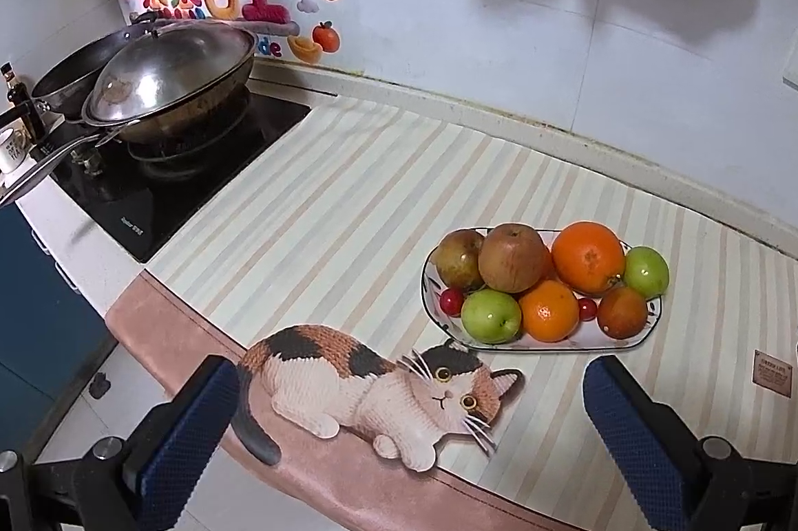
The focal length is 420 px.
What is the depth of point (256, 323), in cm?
45.3
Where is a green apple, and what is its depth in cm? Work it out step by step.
Pixel: (488, 316)
Edge pixels: (463, 307), (519, 326)
Size in pixels = √((519 − 463)² + (326 − 307)²) = 59 px
Real size ≈ 5.8 cm
Distance = focal length × real size ÷ size in pixels = 420 × 5.8 ÷ 59 = 41.3 cm
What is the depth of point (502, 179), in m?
0.59
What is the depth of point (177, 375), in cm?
40.8
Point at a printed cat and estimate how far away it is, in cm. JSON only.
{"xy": [323, 381], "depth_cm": 40.7}
